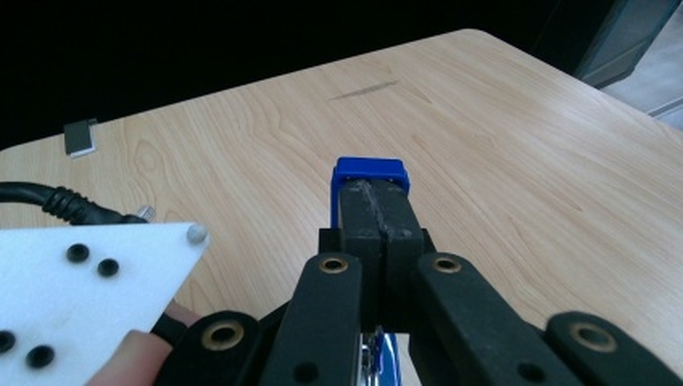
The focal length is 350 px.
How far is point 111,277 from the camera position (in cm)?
8.2

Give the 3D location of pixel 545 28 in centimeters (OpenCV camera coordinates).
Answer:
(74.5, -60.1, 126.7)

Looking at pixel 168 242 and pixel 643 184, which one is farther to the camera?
pixel 643 184

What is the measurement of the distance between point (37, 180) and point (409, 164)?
31.0 cm

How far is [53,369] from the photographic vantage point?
0.068 metres

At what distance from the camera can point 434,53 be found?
1.482 feet

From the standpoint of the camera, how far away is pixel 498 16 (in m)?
1.266

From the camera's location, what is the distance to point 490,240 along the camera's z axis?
256mm

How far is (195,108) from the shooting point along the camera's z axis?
0.357 m

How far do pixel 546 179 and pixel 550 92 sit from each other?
152 millimetres

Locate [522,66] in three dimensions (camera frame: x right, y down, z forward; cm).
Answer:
(22.7, -15.8, 43.5)

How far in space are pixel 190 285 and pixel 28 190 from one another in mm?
139

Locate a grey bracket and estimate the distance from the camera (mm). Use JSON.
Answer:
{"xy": [79, 137], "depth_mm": 318}

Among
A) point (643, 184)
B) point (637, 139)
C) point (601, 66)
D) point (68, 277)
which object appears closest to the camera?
point (68, 277)

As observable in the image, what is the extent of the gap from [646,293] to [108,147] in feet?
1.425

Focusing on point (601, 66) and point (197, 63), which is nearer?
point (197, 63)

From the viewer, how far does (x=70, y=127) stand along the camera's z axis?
32.7 cm

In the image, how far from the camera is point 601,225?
0.268 m
